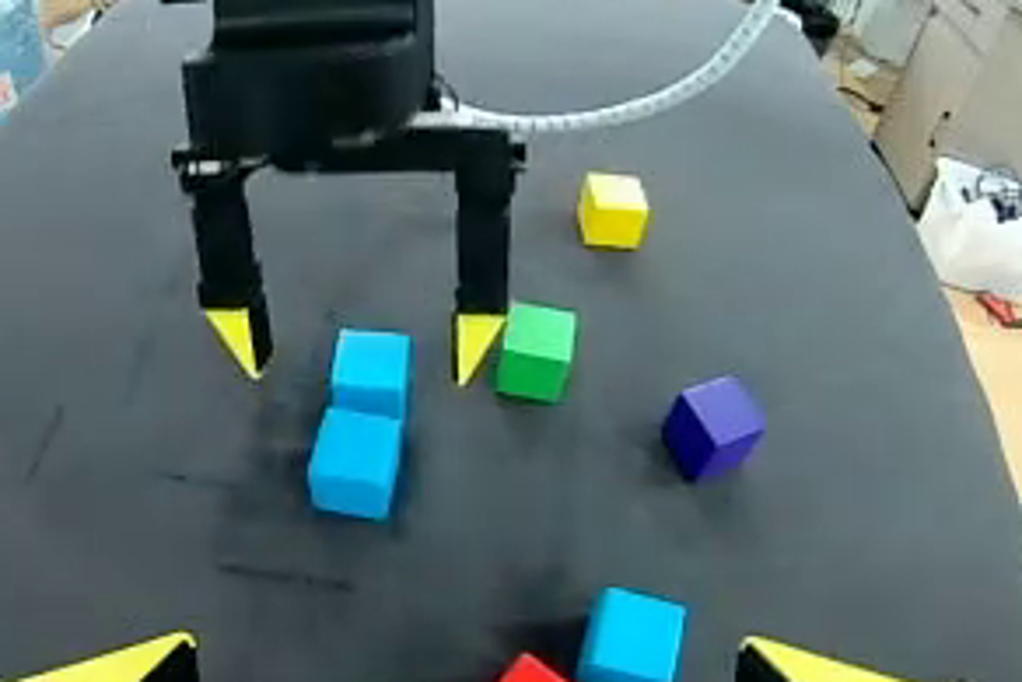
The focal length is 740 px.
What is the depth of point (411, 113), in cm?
20.8
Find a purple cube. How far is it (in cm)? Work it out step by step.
Location: (715, 424)
Endpoints: (668, 450), (756, 406)
Apparent size = √((756 - 668)² + (450 - 406)²) = 98 px
Actual size ≈ 4.3 cm
Depth = focal length × actual size / apparent size = 740 × 4.3 / 98 = 32.5 cm
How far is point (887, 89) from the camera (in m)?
2.121
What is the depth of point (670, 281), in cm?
39.6
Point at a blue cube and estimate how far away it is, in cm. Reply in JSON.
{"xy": [628, 659], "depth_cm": 23.4}
